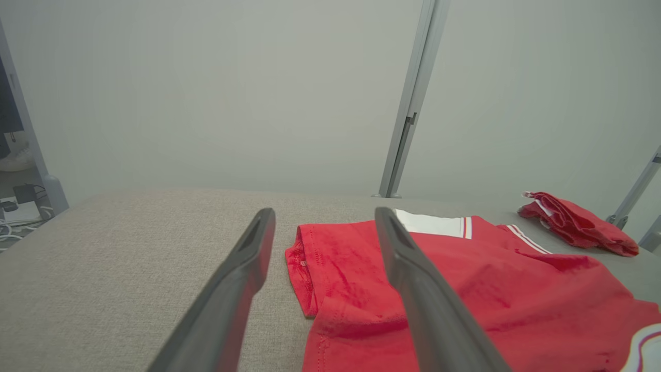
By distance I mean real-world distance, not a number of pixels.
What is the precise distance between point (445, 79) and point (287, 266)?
2.268 ft

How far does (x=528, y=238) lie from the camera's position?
1.304ft

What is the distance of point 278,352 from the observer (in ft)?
0.68

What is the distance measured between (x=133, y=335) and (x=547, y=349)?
352 mm

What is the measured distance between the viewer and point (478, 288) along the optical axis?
0.26 metres

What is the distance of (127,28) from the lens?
0.56 metres

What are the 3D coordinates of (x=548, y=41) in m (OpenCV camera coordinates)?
(0.626, -0.396, 0.697)

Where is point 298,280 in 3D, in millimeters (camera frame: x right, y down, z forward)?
(-32, 104, 267)

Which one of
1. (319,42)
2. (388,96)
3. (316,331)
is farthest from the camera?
(388,96)

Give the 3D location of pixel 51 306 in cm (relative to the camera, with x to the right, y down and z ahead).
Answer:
(-25.0, 11.4, 21.6)

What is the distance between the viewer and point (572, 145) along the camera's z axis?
0.84 m

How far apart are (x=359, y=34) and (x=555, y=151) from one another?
30.52 inches

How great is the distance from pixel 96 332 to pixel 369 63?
702mm

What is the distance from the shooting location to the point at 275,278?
0.894 ft

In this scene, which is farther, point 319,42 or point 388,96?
point 388,96

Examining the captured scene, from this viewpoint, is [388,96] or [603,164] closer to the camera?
[388,96]

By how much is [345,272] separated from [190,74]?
0.62m

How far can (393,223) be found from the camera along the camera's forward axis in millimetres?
95

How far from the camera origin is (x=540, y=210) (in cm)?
46.6

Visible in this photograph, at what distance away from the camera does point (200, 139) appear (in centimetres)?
69.3

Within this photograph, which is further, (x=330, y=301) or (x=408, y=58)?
(x=408, y=58)

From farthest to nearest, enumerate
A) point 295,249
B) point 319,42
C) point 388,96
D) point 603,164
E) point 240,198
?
1. point 603,164
2. point 388,96
3. point 319,42
4. point 240,198
5. point 295,249

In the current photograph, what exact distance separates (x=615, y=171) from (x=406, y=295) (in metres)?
1.34
